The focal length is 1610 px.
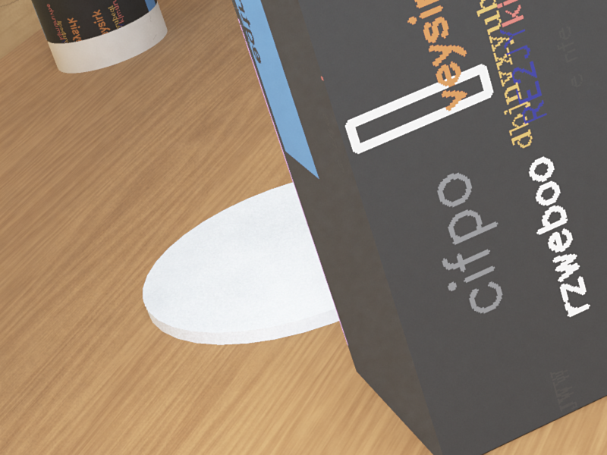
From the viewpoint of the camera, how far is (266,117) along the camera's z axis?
0.612 metres

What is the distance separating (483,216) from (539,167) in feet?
0.053

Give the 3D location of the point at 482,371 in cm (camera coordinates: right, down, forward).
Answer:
(4.0, 3.2, 35.9)

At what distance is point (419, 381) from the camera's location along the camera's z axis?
0.354m

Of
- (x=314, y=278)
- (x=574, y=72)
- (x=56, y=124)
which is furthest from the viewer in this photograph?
(x=56, y=124)

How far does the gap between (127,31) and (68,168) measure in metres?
0.127

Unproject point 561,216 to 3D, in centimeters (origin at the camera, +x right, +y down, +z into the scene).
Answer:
(5.7, -0.2, 35.3)

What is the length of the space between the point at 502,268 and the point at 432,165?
31mm

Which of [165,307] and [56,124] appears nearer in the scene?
[165,307]

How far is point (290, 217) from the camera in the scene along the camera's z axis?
1.674ft

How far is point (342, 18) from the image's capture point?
0.322m

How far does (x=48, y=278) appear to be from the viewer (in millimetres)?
536

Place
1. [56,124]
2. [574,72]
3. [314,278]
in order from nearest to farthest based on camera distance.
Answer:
[574,72]
[314,278]
[56,124]

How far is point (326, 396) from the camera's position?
411 mm

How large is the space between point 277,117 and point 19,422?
5.07 inches

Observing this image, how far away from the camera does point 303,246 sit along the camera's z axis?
48.7 cm

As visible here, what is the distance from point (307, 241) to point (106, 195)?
0.125 meters

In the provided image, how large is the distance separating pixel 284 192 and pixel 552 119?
7.65 inches

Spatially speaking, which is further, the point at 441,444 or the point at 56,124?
the point at 56,124

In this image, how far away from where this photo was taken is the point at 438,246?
0.345 metres

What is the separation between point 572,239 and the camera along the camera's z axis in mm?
356

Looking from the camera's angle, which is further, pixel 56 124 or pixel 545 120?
pixel 56 124

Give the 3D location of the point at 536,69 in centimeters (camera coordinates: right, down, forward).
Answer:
(4.9, -3.3, 34.0)
